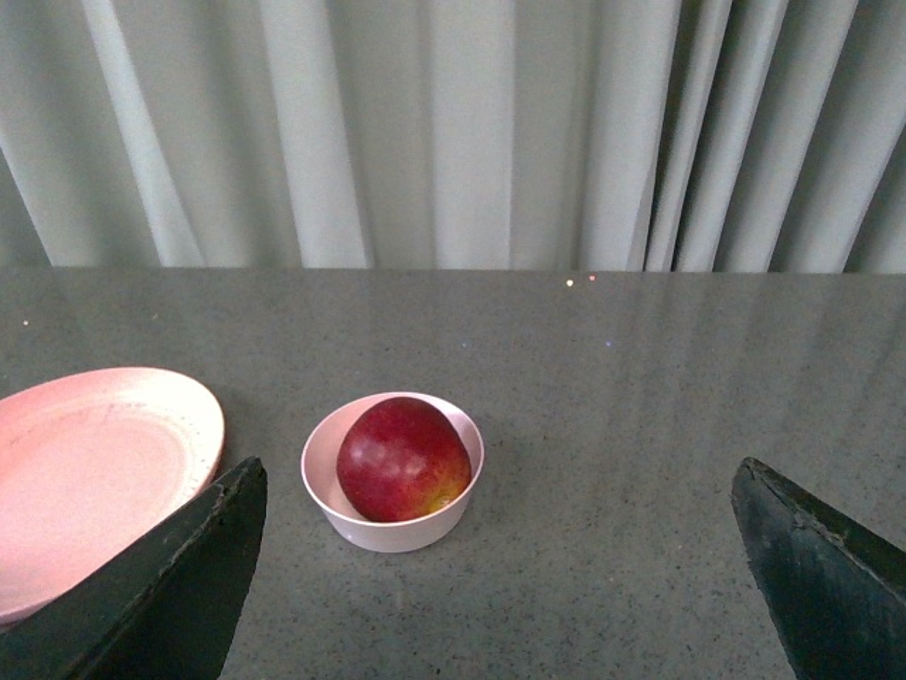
How far is it, along the gripper's heading, from the fingertips to the plate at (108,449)? 265mm.
how far forward along the gripper's pointing direction is the bowl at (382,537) relative to the finger tips 168mm.
Does the apple lie closer than 200mm to the tips of the claw? Return a boolean. False
Say the move that gets the fingers lined up with the bowl. Left by 53mm, down by 209mm.
